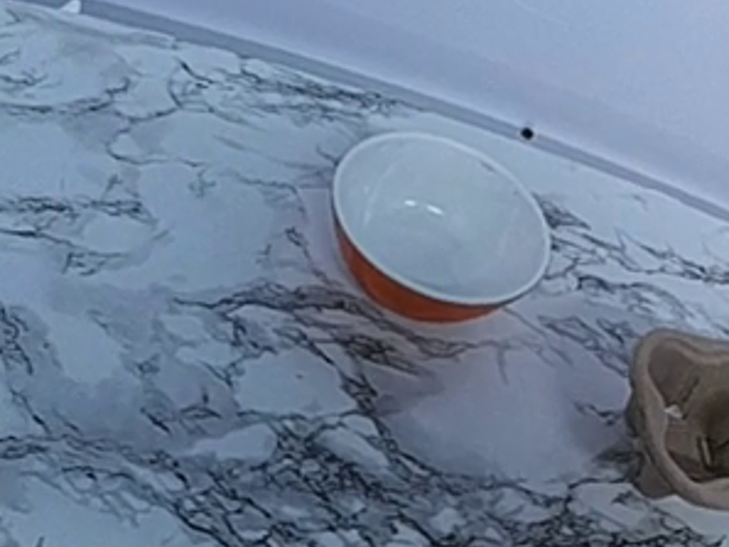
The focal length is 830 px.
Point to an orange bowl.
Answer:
[443,231]

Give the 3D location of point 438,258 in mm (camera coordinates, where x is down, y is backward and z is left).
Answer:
(-8, -450, -40)

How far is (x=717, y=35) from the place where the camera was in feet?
1.73

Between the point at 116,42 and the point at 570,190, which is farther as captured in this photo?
the point at 570,190

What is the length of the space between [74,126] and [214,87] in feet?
0.32

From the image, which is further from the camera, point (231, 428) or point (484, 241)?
point (484, 241)

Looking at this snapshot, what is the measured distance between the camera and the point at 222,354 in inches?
15.59

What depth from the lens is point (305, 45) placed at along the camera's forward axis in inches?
22.96

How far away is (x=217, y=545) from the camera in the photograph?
335 mm

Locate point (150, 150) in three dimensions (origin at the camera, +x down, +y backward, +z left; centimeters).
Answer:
(-7.2, -46.8, 12.3)

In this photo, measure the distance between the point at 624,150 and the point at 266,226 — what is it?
30.4 centimetres

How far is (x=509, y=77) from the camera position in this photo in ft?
1.91

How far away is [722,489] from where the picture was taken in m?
0.37

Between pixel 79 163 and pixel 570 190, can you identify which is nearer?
pixel 79 163

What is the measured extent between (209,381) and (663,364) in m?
0.24

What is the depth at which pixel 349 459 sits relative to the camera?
0.38 metres

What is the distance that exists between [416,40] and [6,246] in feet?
1.02

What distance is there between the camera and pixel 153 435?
1.176ft
